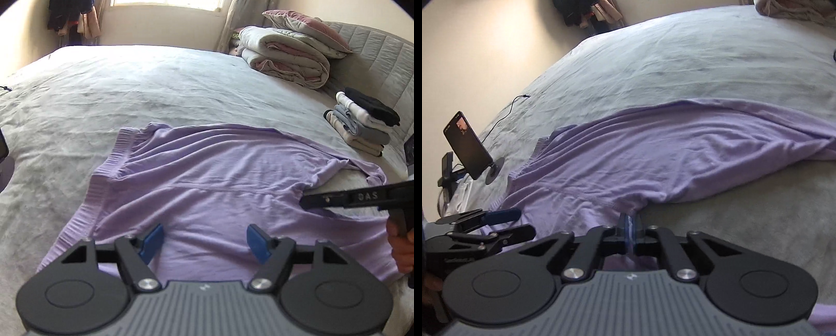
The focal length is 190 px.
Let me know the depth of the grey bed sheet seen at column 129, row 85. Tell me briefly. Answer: That's 40.4 centimeters.
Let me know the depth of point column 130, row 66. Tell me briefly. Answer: That's 56.2 centimeters.
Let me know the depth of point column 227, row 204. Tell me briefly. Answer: That's 19.3 centimeters.
